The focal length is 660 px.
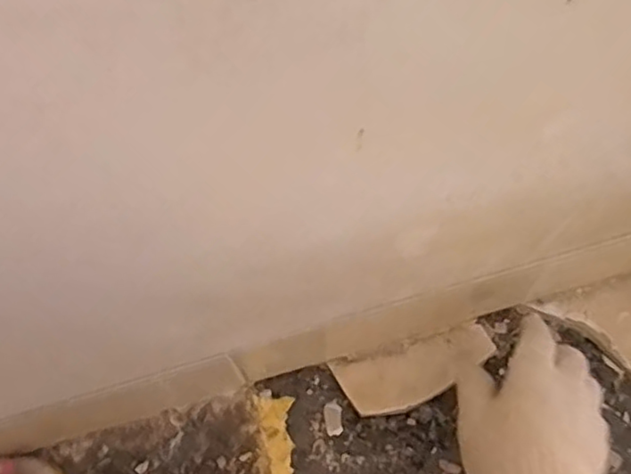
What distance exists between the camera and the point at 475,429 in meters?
0.435

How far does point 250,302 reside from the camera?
15.58 inches

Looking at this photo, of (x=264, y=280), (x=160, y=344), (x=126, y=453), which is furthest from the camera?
(x=126, y=453)

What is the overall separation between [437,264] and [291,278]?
0.367 ft

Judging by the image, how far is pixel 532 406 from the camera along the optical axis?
0.422 metres

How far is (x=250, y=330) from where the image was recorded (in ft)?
1.427

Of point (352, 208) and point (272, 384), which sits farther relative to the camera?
point (272, 384)

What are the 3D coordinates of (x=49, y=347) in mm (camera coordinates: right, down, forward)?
(-157, 65, 388)

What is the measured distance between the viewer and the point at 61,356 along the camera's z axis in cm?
40.1

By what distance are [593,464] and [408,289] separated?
0.163 metres

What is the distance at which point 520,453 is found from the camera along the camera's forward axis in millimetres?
402

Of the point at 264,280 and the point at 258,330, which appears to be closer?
the point at 264,280

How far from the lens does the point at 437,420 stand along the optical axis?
0.559 metres

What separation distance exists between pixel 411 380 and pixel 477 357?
2.45 inches

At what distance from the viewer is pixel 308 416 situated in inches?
22.23

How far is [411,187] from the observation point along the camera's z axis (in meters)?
0.337

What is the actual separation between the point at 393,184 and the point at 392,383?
28.1cm

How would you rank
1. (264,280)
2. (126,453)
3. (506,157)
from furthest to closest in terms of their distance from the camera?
(126,453)
(264,280)
(506,157)

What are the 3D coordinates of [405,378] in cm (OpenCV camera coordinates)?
(7.7, 12.2, 56.6)

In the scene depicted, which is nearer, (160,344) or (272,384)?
(160,344)

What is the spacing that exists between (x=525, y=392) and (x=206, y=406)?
0.274m

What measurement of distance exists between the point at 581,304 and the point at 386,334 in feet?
0.596

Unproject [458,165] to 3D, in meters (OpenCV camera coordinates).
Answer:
(0.072, -0.036, 0.330)
